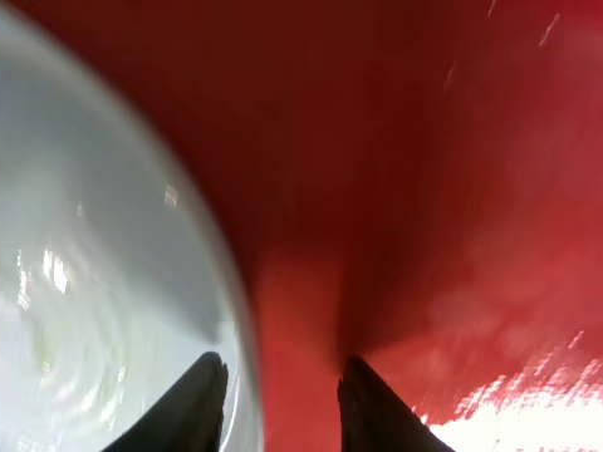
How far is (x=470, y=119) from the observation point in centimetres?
8.1

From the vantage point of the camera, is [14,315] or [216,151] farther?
[14,315]

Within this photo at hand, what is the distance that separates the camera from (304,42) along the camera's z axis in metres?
0.08

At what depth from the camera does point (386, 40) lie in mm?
81

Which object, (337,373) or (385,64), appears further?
(337,373)

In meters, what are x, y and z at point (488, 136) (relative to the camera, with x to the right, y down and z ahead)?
(0.036, -0.018, 0.081)

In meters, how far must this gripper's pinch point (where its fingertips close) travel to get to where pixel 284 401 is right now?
0.02

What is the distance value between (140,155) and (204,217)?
0.86 inches

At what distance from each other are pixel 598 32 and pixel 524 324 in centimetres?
5.8

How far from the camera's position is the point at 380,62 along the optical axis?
0.08 metres

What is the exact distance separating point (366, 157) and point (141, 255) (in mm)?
62

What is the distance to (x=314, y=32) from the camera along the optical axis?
0.08m

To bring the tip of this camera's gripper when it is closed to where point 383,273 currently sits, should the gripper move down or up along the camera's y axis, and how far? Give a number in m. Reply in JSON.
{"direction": "up", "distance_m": 0.024}

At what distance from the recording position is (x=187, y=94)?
92mm

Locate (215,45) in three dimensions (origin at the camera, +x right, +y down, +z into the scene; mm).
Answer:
(-19, -40, 88)

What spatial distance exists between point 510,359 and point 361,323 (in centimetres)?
3.4

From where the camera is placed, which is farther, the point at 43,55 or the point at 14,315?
the point at 14,315

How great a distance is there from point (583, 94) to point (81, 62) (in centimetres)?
10.7

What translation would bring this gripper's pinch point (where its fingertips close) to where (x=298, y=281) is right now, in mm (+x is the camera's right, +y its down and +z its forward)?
(5, -21, 6)

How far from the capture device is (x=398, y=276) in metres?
0.09

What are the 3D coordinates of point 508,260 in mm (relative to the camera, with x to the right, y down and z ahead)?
(43, 7, 88)

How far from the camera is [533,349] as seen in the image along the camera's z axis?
0.303 feet

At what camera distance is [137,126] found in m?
0.10

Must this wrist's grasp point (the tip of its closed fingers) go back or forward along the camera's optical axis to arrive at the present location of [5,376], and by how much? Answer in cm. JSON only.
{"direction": "forward", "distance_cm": 3.9}

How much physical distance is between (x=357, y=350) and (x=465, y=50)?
71 millimetres
